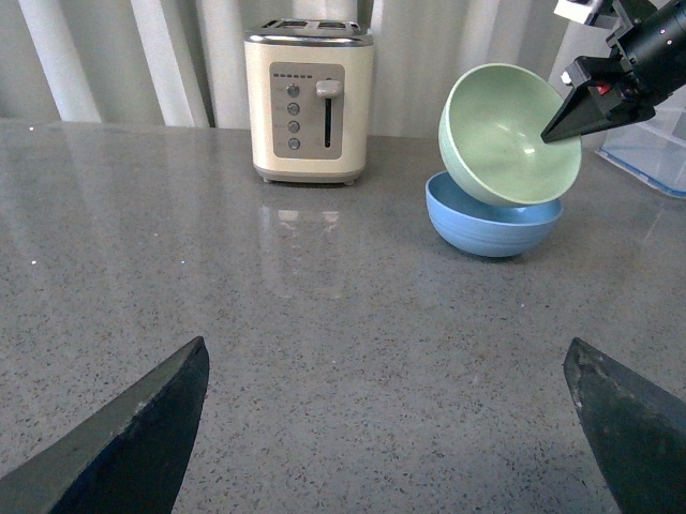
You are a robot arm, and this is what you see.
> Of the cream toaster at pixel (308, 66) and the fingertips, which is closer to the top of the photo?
the cream toaster at pixel (308, 66)
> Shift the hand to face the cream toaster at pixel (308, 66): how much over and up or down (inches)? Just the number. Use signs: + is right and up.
-1.8, +0.9
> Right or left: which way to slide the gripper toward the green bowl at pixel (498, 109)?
right
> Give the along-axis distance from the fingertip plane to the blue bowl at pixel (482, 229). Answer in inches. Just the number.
10.6
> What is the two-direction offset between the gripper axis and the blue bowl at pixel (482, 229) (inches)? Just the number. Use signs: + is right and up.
+4.6, -3.8
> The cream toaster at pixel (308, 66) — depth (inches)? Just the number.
18.6
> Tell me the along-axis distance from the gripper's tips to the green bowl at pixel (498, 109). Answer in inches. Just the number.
15.2
